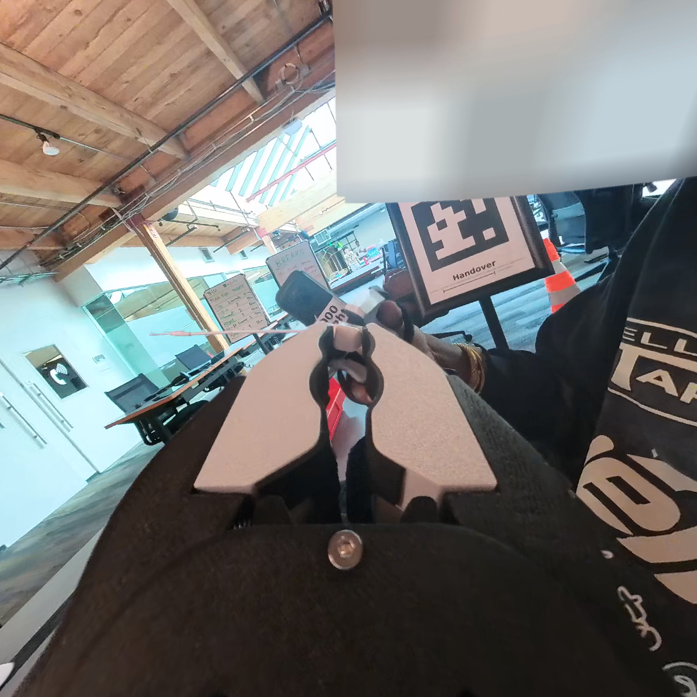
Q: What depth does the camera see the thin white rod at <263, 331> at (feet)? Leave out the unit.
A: 4.1
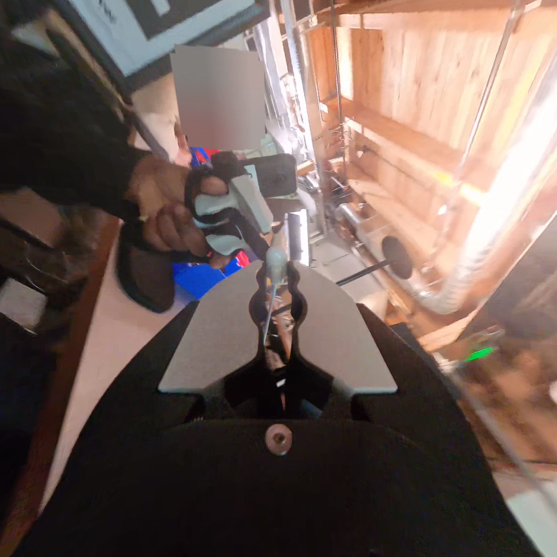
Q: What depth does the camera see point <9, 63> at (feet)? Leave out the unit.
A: 2.1
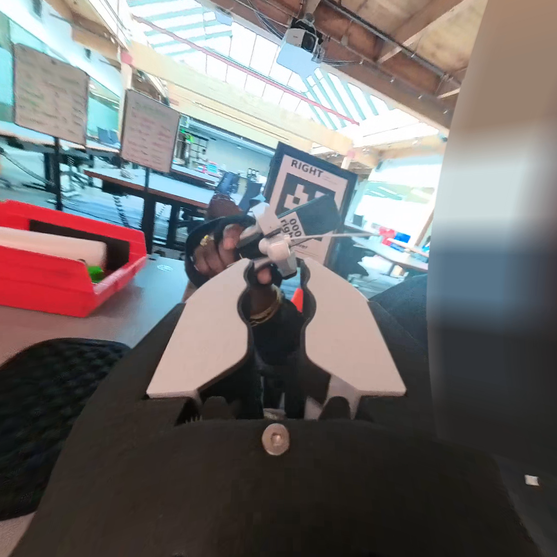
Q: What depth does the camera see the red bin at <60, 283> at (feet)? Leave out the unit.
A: 1.1
